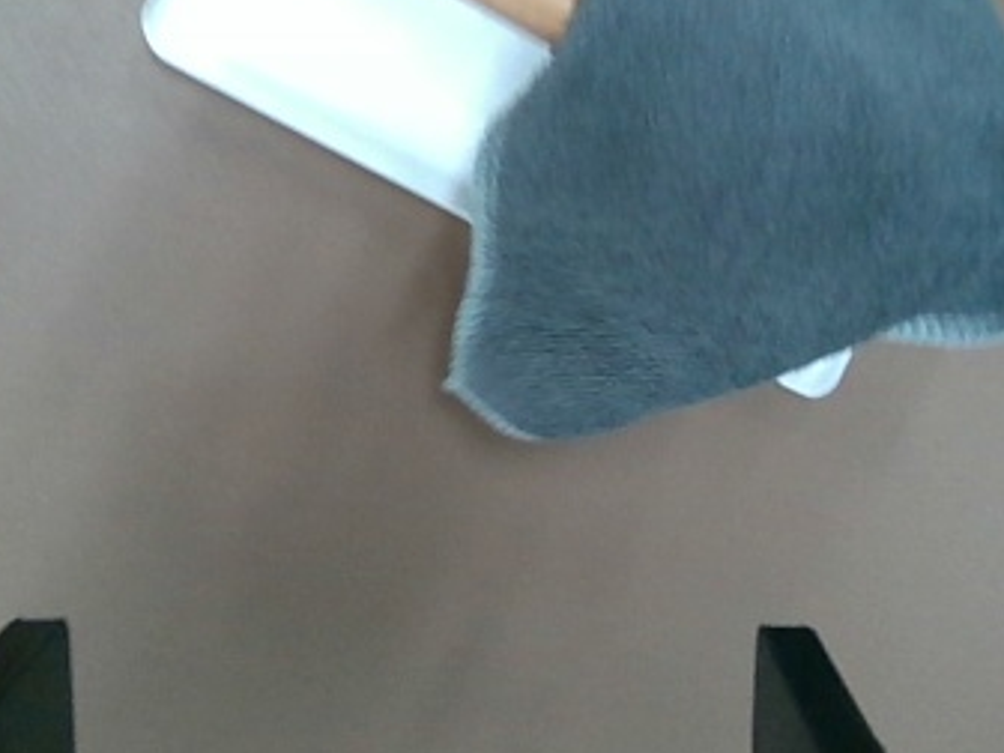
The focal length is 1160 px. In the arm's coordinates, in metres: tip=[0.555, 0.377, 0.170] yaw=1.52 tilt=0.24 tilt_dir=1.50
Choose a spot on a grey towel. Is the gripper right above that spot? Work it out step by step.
Grey towel: at (766, 165)
Spot straight below the gripper: (311, 374)
Offset right in the image ≈ 0.080 m
Offset up in the image ≈ 0.064 m
Image right, in the arm's axes = (cos(yaw), sin(yaw)) = (cos(1.52), sin(1.52)) = (0.051, 0.999)
Image up, in the arm's axes = (-sin(yaw), cos(yaw)) = (-0.999, 0.051)
Move = offset right × image right + offset up × image up = 0.080 × (0.051, 0.999) + 0.064 × (-0.999, 0.051) = (-0.060, 0.083) m
Goal = tip + move = (0.555, 0.377) + (-0.060, 0.083) = (0.495, 0.460) m
Length of the move = √((-0.060)² + 0.083²) = 0.102 m
Lined up (within 0.02 m)? 0.102 ≥ 0.02, so no
